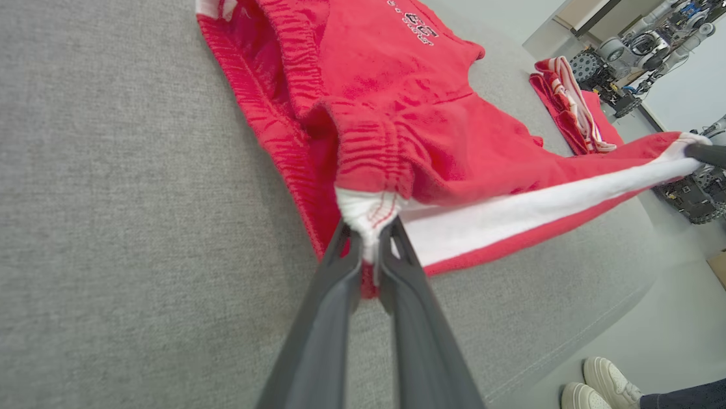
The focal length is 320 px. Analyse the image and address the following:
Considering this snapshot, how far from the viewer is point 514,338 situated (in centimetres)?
21.1

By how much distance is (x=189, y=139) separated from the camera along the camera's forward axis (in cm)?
14.3

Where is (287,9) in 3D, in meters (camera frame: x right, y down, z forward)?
(-0.038, -0.099, 0.156)

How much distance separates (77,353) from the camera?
98 mm

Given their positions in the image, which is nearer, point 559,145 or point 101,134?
point 101,134

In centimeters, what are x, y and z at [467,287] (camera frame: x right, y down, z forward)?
(6.6, 5.2, 20.0)

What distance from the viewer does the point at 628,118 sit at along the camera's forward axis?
2619mm

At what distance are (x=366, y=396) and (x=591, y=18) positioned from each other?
187.28 inches

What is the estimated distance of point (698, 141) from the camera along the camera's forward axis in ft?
0.73

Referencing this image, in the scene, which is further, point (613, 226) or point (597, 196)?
point (613, 226)

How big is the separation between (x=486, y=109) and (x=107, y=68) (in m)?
0.28

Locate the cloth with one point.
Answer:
[370, 215]

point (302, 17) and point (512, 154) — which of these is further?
point (512, 154)

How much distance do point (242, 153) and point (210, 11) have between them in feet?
0.30

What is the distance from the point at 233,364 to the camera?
120mm

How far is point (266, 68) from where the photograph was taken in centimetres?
17.2

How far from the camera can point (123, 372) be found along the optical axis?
10.2cm

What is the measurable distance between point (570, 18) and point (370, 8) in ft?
14.27
